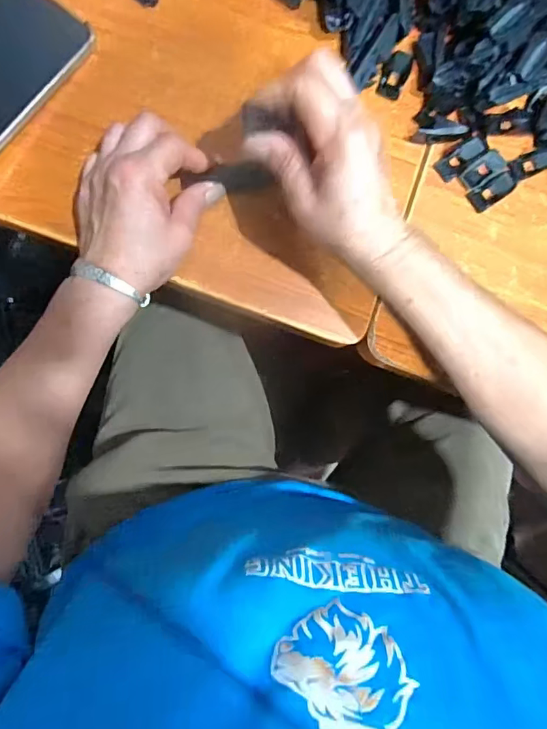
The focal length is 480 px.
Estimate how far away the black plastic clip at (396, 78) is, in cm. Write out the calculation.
Edge pixels: (402, 50), (385, 98)
True size ≈ 4.2 cm
Size in pixels = √((402 − 385)² + (98 − 50)²) = 51 px
Depth = focal length × true size / size in pixels = 480 × 4.2 / 51 = 39.5 cm
